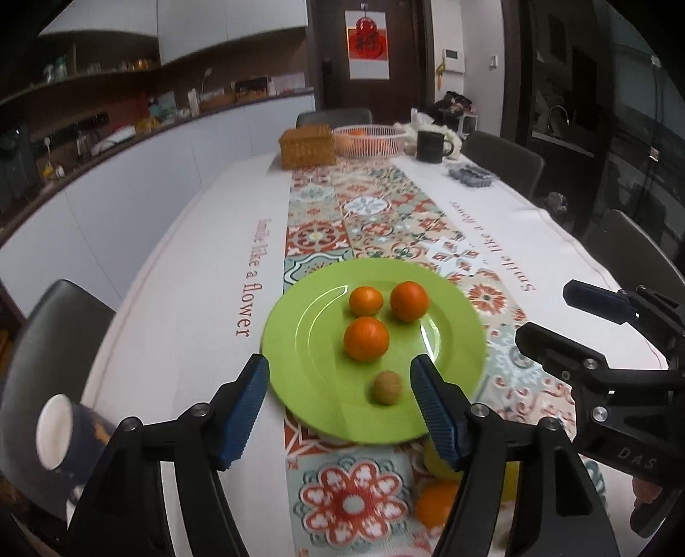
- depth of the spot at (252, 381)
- around 3.9 in
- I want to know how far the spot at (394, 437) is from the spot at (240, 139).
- around 74.9 in
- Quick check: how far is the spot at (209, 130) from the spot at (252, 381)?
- around 76.3 in
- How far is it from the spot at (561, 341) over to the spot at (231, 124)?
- around 76.6 in
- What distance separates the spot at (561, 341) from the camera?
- around 3.7 in
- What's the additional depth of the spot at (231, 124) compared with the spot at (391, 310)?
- around 44.4 in
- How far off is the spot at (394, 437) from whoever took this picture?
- around 6.9 in
